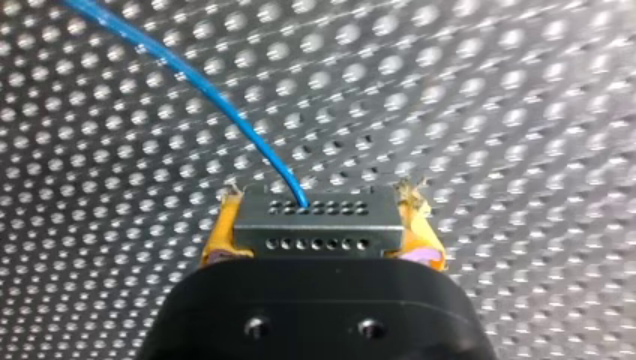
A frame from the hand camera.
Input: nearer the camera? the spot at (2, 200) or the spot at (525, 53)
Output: spot at (525, 53)
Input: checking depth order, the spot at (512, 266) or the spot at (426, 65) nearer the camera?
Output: spot at (426, 65)
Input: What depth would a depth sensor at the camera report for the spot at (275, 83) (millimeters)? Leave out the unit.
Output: 289
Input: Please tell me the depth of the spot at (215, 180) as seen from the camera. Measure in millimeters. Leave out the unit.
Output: 328
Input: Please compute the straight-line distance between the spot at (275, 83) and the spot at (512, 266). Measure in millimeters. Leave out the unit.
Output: 200
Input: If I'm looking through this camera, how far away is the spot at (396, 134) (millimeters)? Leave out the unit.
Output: 287
